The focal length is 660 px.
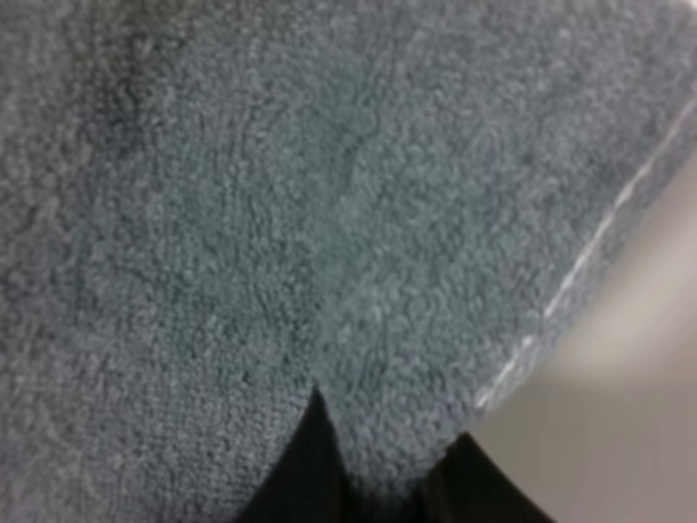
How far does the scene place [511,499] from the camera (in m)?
0.082

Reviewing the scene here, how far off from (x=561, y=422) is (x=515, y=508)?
0.067m

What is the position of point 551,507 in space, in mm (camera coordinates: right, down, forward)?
(44, 54, 147)

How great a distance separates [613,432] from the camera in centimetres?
14.3

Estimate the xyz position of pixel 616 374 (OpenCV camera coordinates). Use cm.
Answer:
(5.5, 2.3, 13.9)

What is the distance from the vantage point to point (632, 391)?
140 millimetres

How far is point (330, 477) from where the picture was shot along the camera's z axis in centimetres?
8.8

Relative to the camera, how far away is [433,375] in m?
0.097

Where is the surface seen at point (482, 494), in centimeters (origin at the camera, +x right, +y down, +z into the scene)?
(1.6, 2.9, 8.3)

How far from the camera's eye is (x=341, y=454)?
94 millimetres

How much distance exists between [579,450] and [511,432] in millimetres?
15

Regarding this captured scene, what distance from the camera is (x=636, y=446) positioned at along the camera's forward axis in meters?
0.144

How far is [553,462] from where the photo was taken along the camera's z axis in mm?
144

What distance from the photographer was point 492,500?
81 mm
